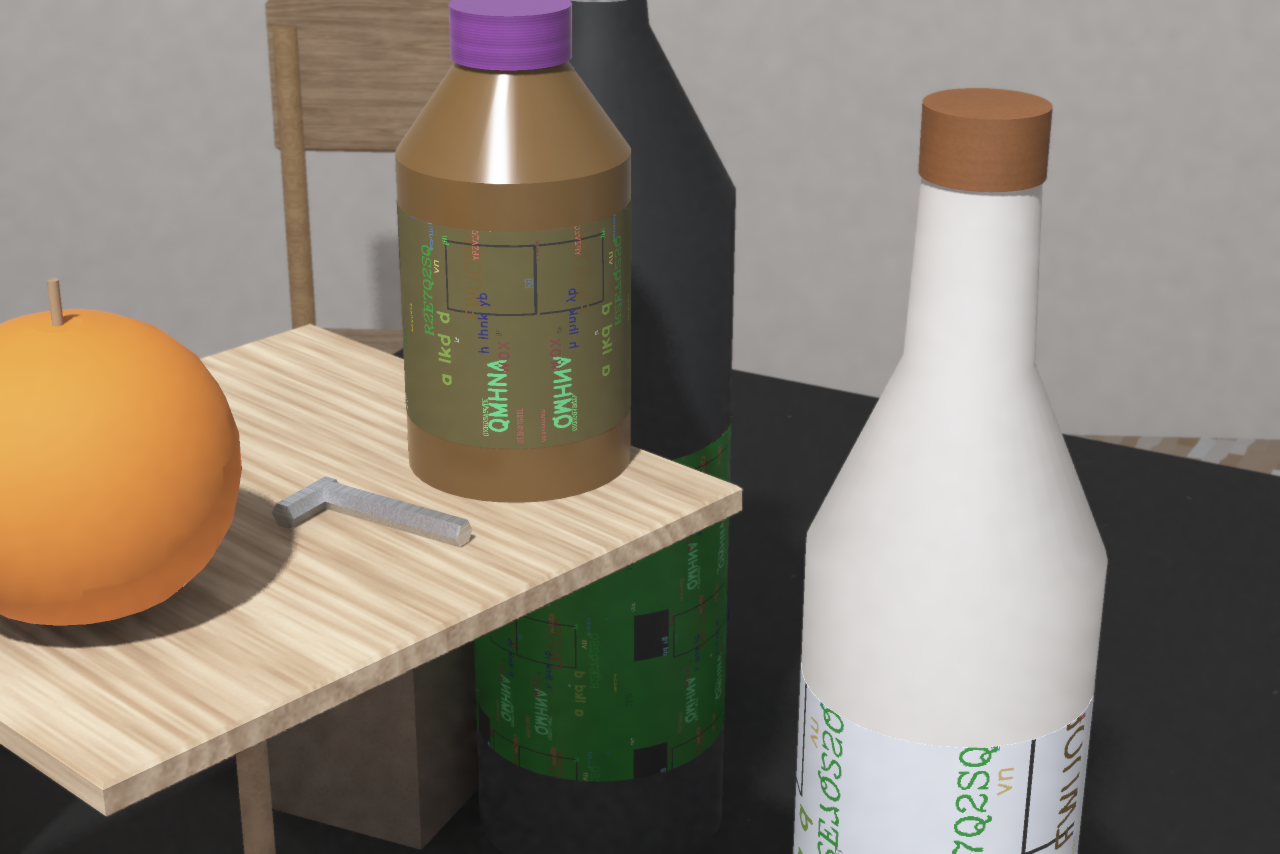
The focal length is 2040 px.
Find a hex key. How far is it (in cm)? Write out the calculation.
Location: (371, 511)
Edges: (283, 499), (467, 519)
Apparent size = √((467 - 283)² + (519 - 499)²) = 185 px
Real size ≈ 4.7 cm
Distance from the camera = focal length · real size / apparent size = 2040 · 4.7 / 185 = 51.8 cm
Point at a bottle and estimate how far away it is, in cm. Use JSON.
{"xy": [956, 542], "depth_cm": 48.4}
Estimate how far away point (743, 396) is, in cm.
110.3
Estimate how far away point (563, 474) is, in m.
0.517
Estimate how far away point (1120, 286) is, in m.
3.181
